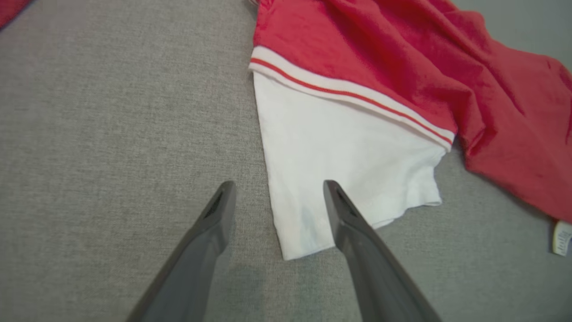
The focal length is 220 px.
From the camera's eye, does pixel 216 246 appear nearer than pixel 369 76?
Yes

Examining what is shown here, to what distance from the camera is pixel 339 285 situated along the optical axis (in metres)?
0.13

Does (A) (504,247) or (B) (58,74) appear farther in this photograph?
(A) (504,247)

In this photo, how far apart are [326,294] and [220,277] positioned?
6.3 centimetres

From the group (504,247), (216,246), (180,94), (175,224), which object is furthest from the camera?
(504,247)

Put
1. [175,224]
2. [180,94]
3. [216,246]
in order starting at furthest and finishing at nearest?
1. [180,94]
2. [175,224]
3. [216,246]

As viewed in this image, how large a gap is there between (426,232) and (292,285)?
0.10 m

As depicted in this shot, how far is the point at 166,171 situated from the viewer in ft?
0.42

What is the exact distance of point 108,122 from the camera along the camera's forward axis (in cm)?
12.7

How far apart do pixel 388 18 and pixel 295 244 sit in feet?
0.64

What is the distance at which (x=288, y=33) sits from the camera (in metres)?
0.16

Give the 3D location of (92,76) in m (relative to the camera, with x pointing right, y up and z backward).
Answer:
(-0.121, 0.060, -0.134)

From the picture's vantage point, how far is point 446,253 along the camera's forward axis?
154 mm

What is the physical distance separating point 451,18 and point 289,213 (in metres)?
0.20

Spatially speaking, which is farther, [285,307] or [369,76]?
[369,76]

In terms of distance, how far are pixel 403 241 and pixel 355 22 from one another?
17.3 centimetres

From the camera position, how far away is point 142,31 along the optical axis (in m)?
0.15

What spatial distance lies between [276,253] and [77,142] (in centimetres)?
13.0

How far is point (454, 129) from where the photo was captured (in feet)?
0.54

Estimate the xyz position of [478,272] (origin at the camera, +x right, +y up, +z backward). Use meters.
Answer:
(0.143, -0.075, -0.156)

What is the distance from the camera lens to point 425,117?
16.2 cm

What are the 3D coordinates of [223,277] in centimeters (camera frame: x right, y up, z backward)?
(-3.4, -5.9, -12.0)

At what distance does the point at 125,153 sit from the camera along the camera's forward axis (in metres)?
0.12
